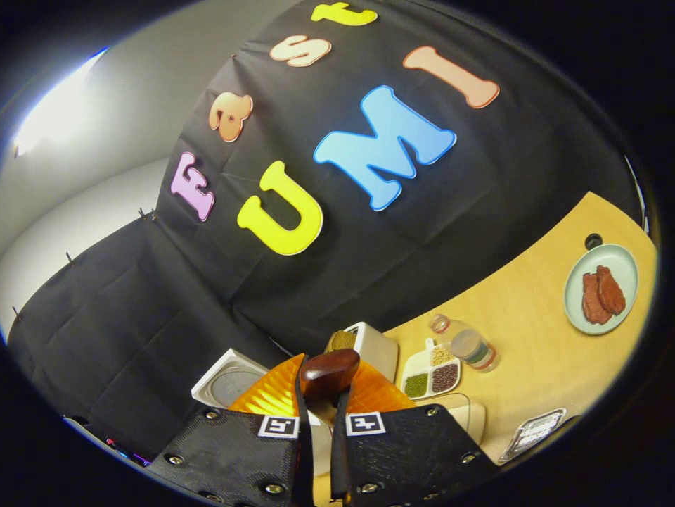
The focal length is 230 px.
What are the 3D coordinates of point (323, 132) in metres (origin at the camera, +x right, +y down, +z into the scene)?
(-0.035, -0.429, 0.614)

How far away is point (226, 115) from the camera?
686mm

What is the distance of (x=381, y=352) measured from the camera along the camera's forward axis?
544 millimetres

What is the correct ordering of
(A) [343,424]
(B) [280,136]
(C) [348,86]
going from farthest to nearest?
(B) [280,136]
(C) [348,86]
(A) [343,424]

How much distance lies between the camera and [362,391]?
0.090 m

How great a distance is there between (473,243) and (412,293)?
28.4 cm

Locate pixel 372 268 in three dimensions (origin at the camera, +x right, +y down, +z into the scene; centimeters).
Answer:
(11.7, 5.7, 75.6)

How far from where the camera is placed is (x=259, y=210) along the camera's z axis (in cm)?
80.1

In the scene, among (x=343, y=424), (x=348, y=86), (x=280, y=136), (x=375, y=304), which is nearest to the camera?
(x=343, y=424)

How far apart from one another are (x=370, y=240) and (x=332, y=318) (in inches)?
16.37

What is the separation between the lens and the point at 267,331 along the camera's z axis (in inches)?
39.82

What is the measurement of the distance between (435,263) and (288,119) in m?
0.719

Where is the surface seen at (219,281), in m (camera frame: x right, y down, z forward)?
(-0.561, 0.151, 0.977)

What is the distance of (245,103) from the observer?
2.101 ft

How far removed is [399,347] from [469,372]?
0.294 meters

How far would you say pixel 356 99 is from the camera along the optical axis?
534mm

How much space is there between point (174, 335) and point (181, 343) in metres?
0.066

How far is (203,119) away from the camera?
723 millimetres

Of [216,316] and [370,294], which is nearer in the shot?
[370,294]

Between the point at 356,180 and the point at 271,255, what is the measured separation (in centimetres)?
46.3

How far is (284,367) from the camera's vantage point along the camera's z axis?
0.364 ft

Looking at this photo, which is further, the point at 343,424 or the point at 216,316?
the point at 216,316
